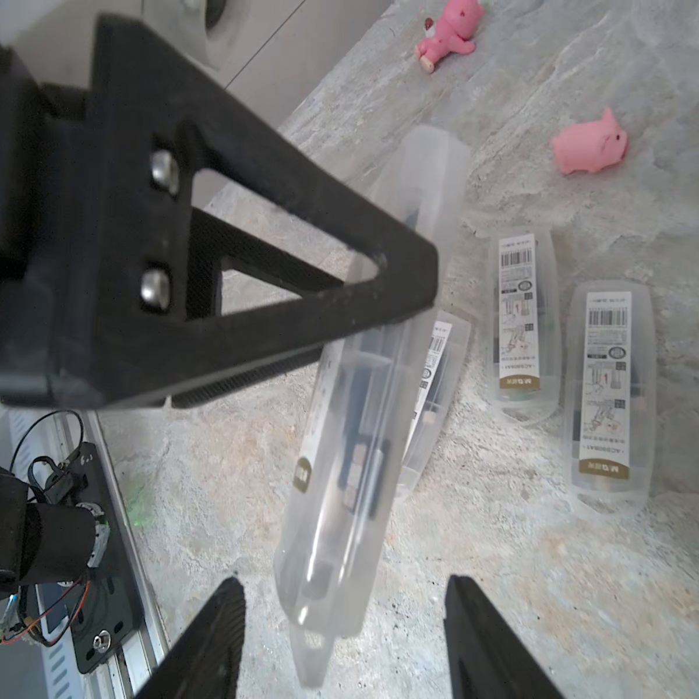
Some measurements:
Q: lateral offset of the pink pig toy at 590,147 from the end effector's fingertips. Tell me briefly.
Looks like 178 millimeters right.
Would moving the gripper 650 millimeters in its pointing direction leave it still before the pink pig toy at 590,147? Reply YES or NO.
NO
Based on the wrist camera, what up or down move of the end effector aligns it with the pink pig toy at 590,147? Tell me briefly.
Looks like 97 millimeters up.
